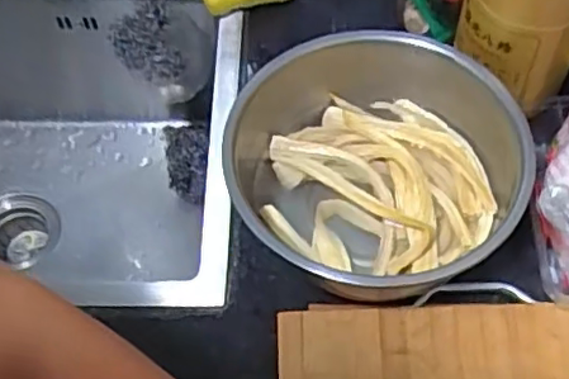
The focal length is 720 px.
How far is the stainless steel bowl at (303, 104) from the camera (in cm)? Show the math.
Edges: (222, 166), (536, 166)
True size ≈ 26.9 cm
Apparent size = 536 - 222 = 314 px
Distance = focal length · true size / apparent size = 720 · 26.9 / 314 = 61.7 cm
